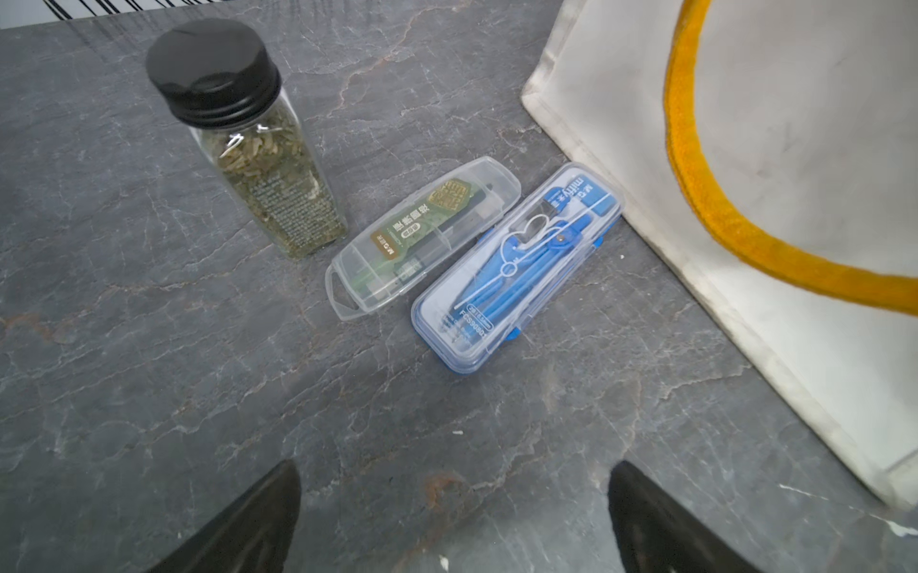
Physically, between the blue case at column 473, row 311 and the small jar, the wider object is the blue case.
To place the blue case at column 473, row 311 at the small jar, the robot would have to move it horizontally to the left in the image.
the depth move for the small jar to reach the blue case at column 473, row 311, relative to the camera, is farther
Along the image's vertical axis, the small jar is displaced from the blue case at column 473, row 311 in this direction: up.
